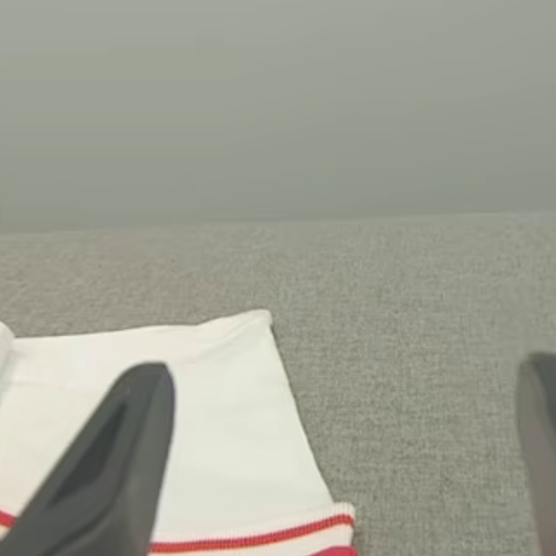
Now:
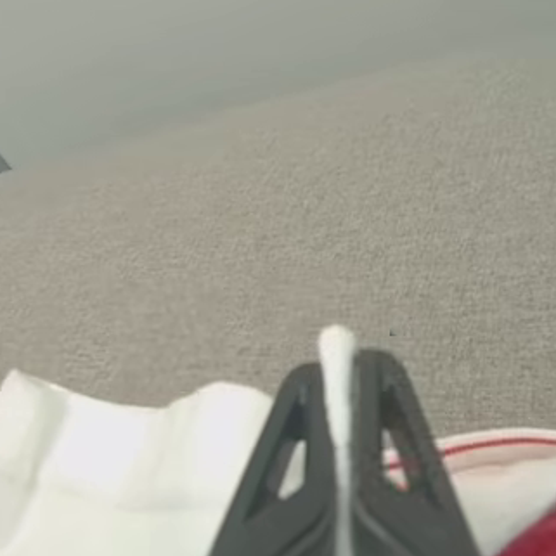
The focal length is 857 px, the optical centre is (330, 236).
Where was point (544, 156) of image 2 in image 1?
[295, 316]
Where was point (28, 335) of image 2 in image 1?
out of view
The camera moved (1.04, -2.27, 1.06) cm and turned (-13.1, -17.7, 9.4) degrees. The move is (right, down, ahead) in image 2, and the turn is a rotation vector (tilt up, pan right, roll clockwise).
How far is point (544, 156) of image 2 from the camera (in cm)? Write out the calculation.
In image 1: (295, 316)
Lens distortion: small
Corrected for the turn = (295, 316) rotated by (13.1, 17.7, -9.4) degrees = (564, 100)
Parallax in y = 100 − 156 = -56 px
Pixels from centre = 100 − 236 = -136 px
Depth = (focal length × move down − pixels from centre × move ahead) ÷ parallax = (857 × (-2.27) − (-136) × 1.06) ÷ (-56) = (-1945.39 − (-144.16)) ÷ (-56) = -1801.23 ÷ (-56) = 32.2 cm
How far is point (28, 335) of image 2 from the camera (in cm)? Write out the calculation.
In image 1: out of view, so can't triangulate
Estimated depth ≈ 36.7 cm
